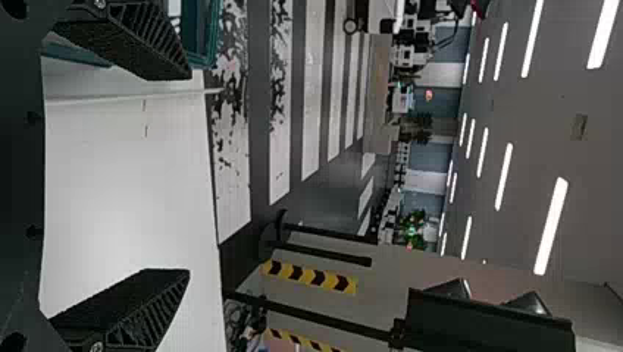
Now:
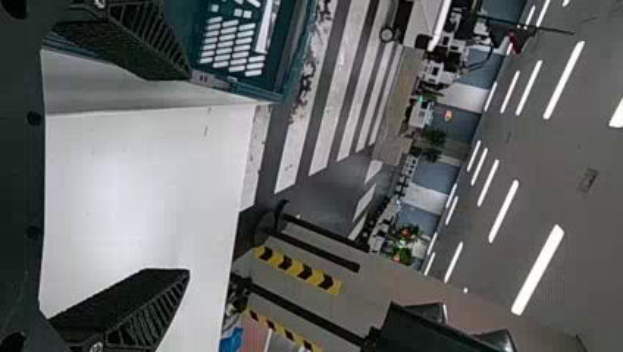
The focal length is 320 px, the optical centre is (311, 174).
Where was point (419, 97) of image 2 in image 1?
[397, 83]
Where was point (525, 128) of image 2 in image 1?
[506, 91]
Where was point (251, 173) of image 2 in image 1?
[241, 188]
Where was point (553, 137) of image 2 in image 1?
[534, 92]
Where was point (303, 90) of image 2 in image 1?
[277, 94]
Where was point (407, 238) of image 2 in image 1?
[416, 224]
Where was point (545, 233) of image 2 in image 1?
[550, 188]
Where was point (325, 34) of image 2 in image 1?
[287, 35]
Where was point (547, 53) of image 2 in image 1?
[510, 11]
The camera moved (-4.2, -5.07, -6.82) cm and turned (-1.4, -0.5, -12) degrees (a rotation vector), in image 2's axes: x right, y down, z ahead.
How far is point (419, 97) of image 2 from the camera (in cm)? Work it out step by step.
In image 1: (397, 83)
Lens distortion: small
Without the rotation = (397, 83) rotated by (1.4, 0.5, 12) degrees = (419, 95)
Parallax in y = 95 - 97 = -2 px, too small to triangulate
Depth by eye ~ 864.0 cm
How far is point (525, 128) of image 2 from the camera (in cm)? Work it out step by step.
In image 1: (506, 91)
Lens distortion: small
Without the rotation = (506, 91) rotated by (1.4, 0.5, 12) degrees = (525, 125)
Parallax in y = 125 - 128 = -3 px, too small to triangulate
Depth by eye ~ 639.3 cm
